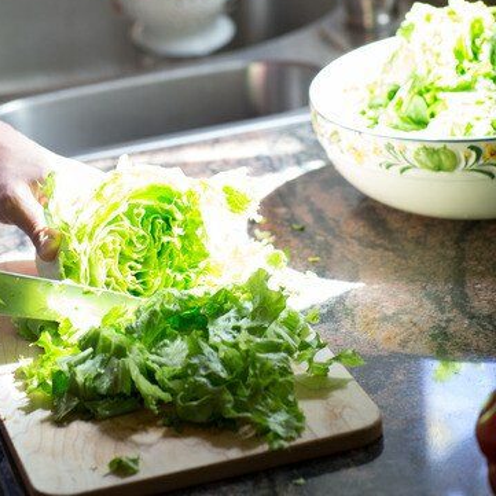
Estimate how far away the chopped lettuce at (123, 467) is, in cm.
140.4
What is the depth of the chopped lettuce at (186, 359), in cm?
147.4
